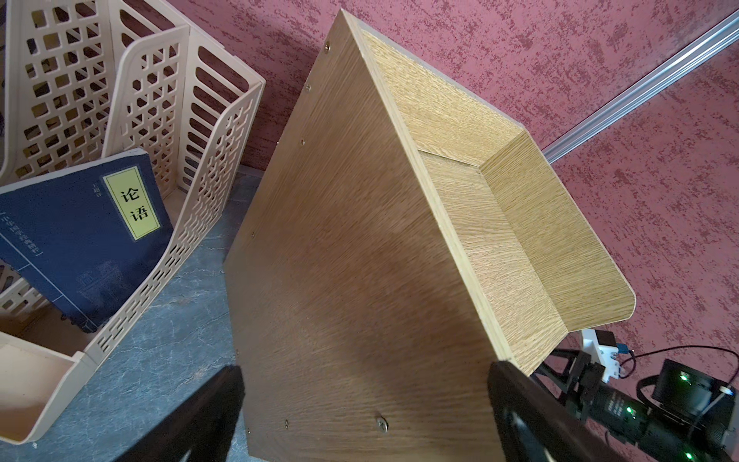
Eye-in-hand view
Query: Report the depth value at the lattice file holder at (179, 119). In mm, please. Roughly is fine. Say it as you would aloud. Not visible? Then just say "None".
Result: Three hundred thirty-six millimetres.
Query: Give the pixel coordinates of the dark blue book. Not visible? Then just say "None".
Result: (80, 224)
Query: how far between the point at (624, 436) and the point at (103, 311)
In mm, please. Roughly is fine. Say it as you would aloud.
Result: Seven hundred eleven millimetres.
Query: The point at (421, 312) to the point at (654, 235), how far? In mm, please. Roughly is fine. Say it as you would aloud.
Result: Seven hundred thirty-seven millimetres.
